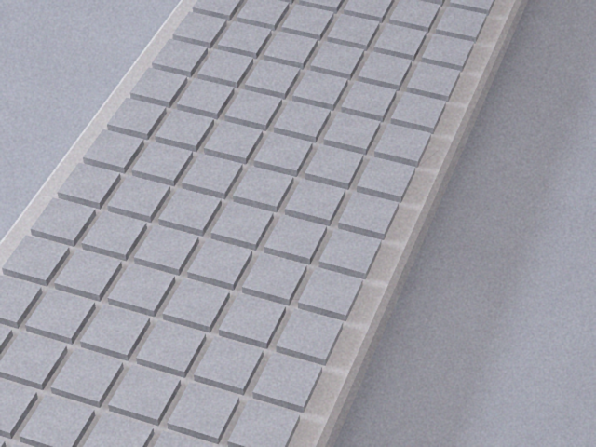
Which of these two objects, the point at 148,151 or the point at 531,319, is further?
the point at 148,151

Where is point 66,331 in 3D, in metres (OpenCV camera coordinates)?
(-0.071, 0.033, 0.416)

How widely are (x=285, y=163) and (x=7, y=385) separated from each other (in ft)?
0.417

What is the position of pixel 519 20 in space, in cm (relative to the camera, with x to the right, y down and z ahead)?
(9.0, -8.3, 55.3)

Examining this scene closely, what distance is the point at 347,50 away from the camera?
0.516m

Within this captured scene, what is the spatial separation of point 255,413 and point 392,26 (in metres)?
0.194

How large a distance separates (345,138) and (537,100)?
90 mm

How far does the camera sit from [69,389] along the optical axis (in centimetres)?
40.0

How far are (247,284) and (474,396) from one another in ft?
0.261

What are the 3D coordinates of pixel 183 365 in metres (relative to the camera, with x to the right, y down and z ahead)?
(-0.034, 0.043, 0.406)

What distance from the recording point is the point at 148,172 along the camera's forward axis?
1.535 ft

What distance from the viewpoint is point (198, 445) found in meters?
0.385

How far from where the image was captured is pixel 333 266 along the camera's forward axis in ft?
1.431

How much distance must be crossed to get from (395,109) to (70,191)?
0.122 meters

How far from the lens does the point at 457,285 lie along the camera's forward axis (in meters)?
0.455

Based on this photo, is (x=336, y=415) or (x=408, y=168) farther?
(x=408, y=168)

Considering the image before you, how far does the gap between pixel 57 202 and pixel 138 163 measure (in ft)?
0.106

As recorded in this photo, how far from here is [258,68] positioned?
50.9cm

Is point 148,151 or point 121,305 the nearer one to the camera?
point 121,305

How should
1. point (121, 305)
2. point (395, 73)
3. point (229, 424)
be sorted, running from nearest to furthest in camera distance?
point (229, 424), point (121, 305), point (395, 73)

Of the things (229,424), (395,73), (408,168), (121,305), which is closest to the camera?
(229,424)

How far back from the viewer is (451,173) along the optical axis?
485 millimetres

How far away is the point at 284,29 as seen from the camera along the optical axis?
1.731 ft
